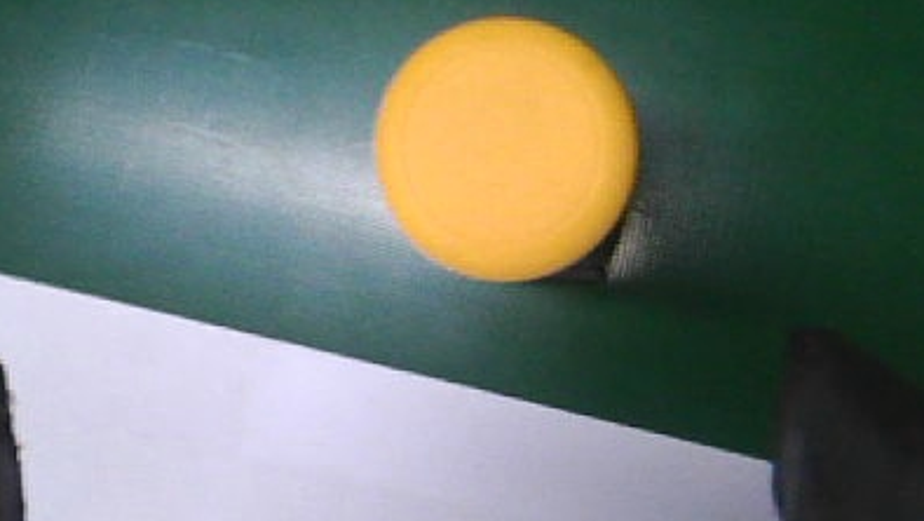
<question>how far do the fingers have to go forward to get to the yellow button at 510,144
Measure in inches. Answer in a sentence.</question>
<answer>Depth-wise, along the approach, the yellow button at 510,144 lies in front of the fingers by 1.7 in.</answer>
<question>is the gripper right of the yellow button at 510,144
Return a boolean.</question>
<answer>False</answer>
